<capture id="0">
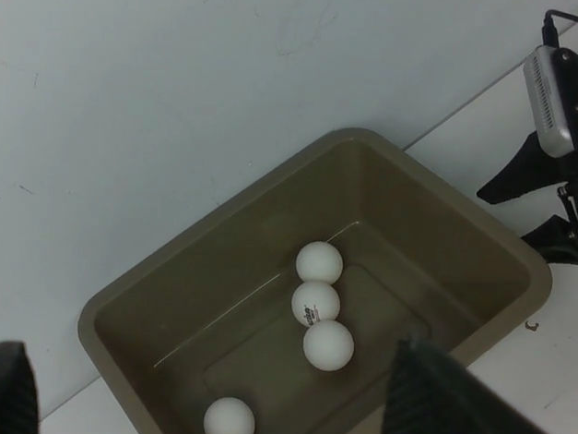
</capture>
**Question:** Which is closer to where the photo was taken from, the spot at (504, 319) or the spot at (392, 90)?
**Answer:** That's the spot at (504, 319).

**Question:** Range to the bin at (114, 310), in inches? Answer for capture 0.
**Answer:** 25.3 inches, roughly.

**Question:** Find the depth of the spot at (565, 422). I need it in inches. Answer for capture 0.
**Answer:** The camera is 25.7 inches from the spot at (565, 422).

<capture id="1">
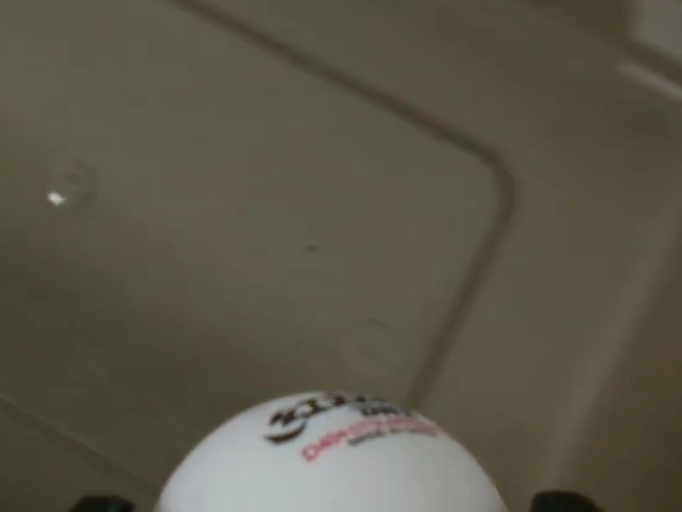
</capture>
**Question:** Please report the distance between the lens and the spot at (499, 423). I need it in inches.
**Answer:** The depth is 9.4 inches.

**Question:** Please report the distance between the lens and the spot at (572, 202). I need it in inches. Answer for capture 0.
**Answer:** About 25.4 inches.

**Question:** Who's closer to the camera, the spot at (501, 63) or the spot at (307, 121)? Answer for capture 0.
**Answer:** Closer: the spot at (307, 121)

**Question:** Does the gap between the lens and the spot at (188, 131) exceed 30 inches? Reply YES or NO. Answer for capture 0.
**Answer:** NO

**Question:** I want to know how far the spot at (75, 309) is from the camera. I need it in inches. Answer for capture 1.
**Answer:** It's 9.6 inches away.

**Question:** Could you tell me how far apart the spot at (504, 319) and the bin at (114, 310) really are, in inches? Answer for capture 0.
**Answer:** They're about 11.3 inches apart.

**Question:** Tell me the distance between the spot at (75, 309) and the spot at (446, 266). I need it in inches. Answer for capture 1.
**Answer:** About 3.2 inches apart.

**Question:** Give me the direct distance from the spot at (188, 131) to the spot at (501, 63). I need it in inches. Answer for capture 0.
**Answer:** That's roughly 15.1 inches.

